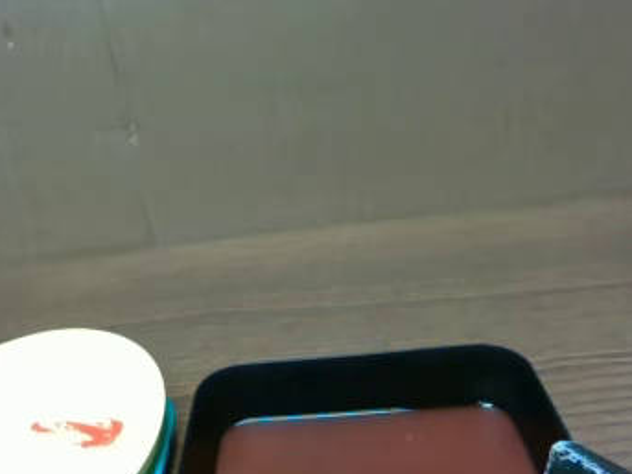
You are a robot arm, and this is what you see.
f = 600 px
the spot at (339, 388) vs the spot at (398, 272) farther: the spot at (398, 272)
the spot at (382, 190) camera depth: 62.3cm
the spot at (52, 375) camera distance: 39.6cm
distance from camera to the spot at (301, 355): 43.1cm
